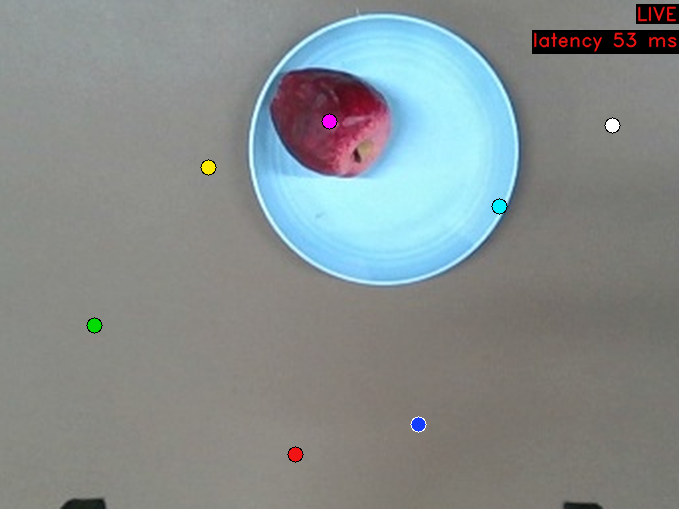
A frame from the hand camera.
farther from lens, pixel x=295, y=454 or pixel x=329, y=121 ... Pixel x=295, y=454.
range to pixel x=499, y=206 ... 56.7 cm.
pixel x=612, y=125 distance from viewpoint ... 57.2 cm.
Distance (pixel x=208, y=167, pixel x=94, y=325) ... 16.5 cm.
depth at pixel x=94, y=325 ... 64.0 cm.
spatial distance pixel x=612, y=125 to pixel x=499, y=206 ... 10.8 cm.
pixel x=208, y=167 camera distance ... 60.4 cm.
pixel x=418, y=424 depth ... 63.6 cm.
